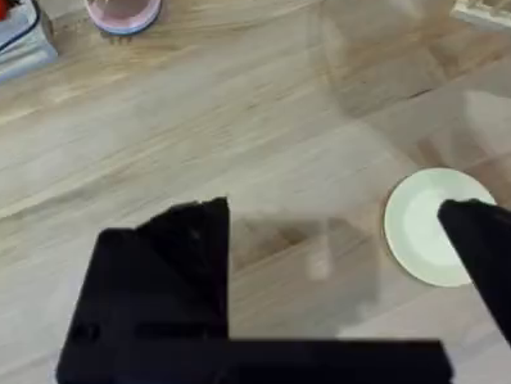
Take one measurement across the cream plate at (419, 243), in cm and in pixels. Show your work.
Physical size ≈ 11.2 cm
Edges: (417, 278), (450, 170)
Size in pixels = √((450 − 417)² + (278 − 170)²) = 113 px
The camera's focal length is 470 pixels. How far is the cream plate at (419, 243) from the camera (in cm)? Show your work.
Depth = focal length × physical size ÷ size in pixels = 470 × 11.2 ÷ 113 = 46.6 cm
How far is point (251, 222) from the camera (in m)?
0.46
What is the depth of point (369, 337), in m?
0.44
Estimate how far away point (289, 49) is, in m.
0.50
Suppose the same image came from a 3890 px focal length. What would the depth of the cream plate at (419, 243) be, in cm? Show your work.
Depth = focal length × physical size ÷ size in pixels = 3890 × 11.2 ÷ 113 = 385.6 cm
